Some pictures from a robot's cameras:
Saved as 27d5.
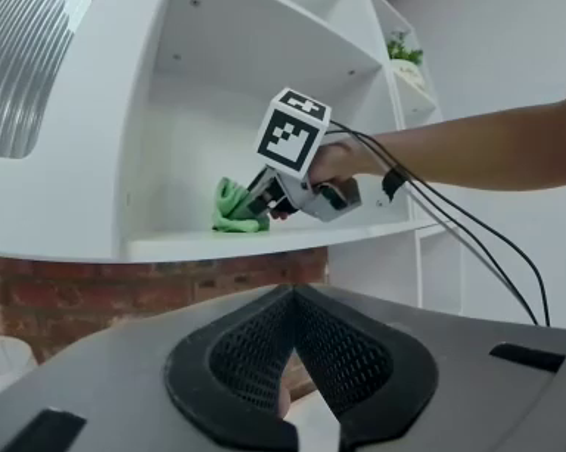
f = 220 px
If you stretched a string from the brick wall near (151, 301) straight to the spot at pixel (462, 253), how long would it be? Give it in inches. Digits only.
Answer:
29.4
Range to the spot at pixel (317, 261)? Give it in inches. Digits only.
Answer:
25.4
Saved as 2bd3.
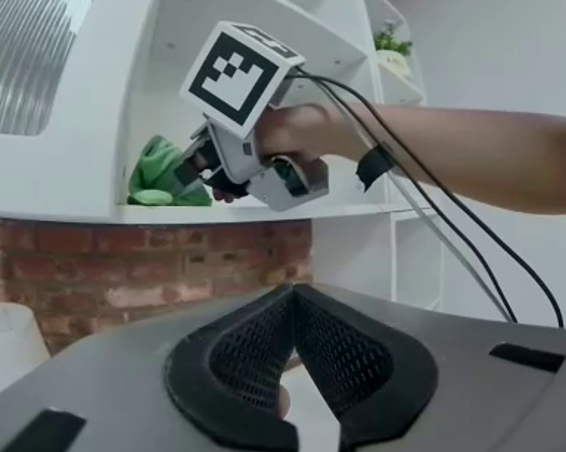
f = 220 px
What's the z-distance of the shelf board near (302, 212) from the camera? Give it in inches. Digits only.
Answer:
10.8
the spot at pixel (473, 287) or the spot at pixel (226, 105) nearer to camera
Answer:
spot at pixel (226, 105)
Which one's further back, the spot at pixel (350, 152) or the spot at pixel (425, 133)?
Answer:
spot at pixel (350, 152)
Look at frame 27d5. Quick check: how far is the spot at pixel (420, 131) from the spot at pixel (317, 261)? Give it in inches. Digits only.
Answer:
19.4
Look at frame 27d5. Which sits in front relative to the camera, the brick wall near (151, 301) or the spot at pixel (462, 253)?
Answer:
brick wall near (151, 301)
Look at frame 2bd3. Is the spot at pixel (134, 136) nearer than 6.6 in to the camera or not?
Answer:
No
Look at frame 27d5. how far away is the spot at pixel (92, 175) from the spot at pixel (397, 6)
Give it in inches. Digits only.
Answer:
59.0
